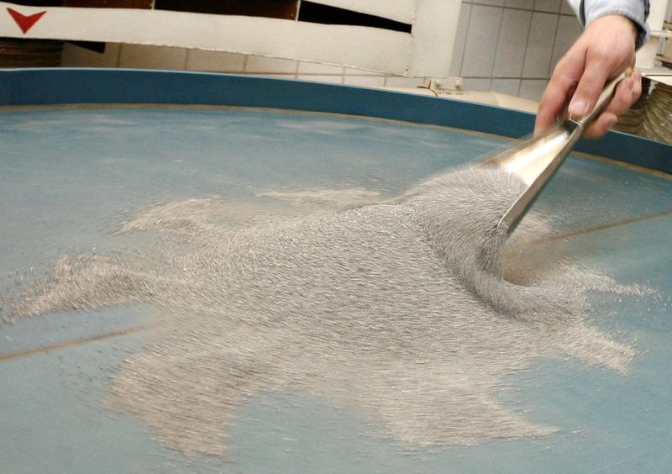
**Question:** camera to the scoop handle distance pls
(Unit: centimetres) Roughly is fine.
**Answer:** 134 centimetres

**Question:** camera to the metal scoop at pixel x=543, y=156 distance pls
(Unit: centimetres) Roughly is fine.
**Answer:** 123 centimetres

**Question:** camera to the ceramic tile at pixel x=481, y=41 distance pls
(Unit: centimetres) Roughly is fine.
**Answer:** 283 centimetres

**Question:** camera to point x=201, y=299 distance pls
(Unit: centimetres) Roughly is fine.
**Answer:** 103 centimetres

